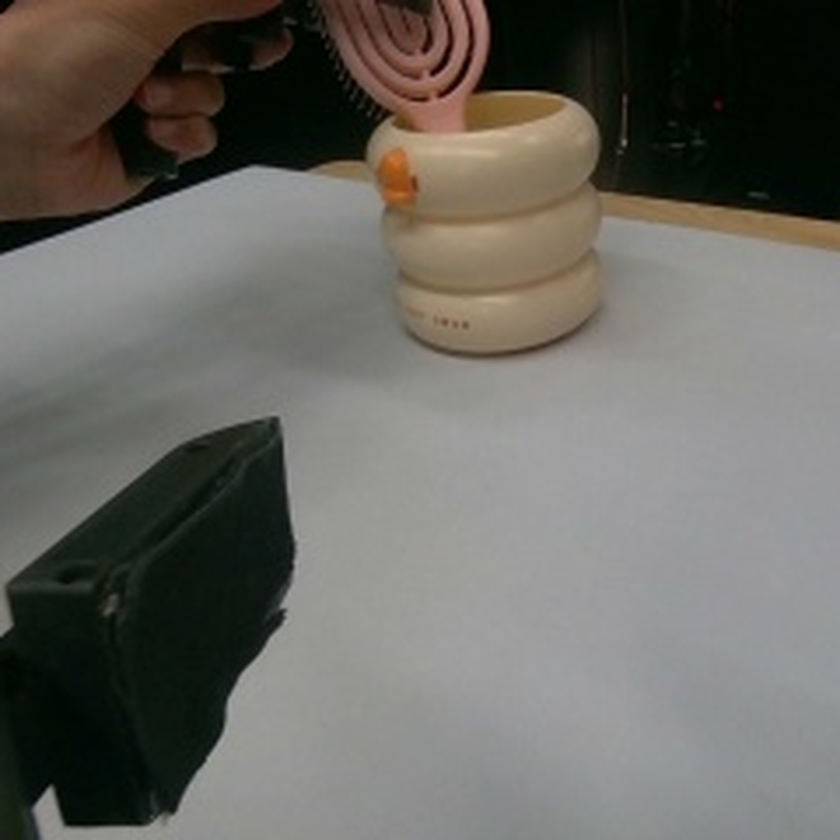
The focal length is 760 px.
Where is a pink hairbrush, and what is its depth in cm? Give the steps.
Pixel: (411, 43)
Endpoints: (344, 66), (484, 66)
Span in the image = 484 - 344 = 140 px
True span ≈ 5.8 cm
Distance = focal length * true span / span in the image = 760 * 5.8 / 140 = 31.5 cm
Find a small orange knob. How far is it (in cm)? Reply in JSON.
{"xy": [393, 176], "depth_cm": 30.5}
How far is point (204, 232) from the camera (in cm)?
54.0
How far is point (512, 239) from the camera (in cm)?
31.7
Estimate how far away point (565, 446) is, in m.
0.287
